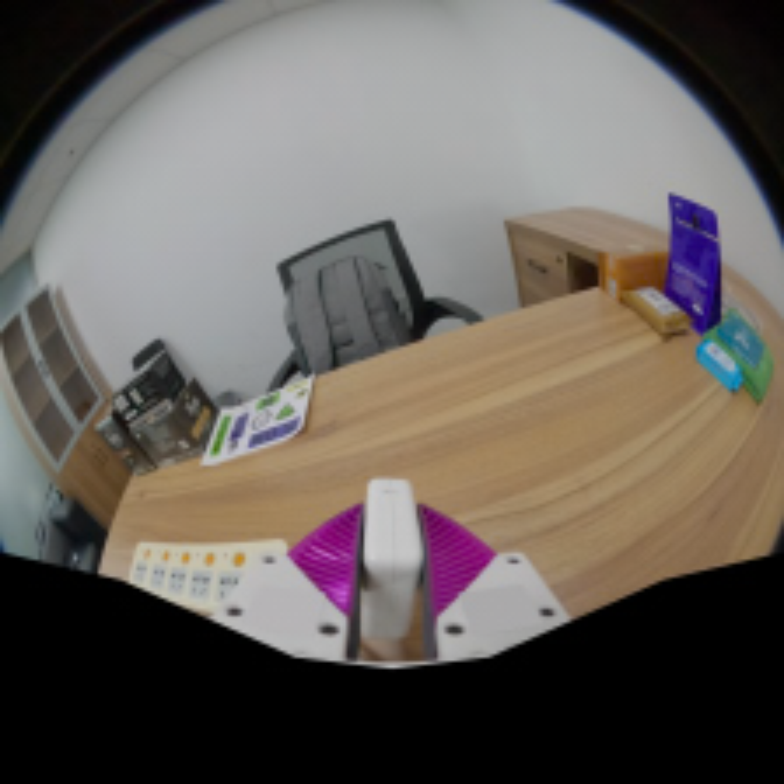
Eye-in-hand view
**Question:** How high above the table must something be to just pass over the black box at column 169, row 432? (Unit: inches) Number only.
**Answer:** 3.7

